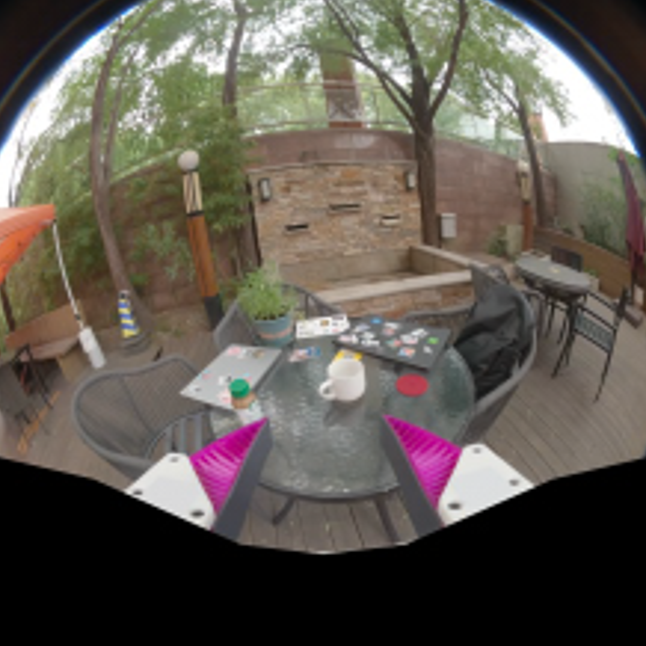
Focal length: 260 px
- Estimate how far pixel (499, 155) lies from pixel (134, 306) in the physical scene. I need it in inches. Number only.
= 285.7
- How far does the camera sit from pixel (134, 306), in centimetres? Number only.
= 274.4
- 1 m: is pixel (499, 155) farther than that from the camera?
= Yes.
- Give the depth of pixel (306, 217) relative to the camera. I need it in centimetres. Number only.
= 358.6
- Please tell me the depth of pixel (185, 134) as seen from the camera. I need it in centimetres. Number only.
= 217.1
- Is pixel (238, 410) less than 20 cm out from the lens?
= No.
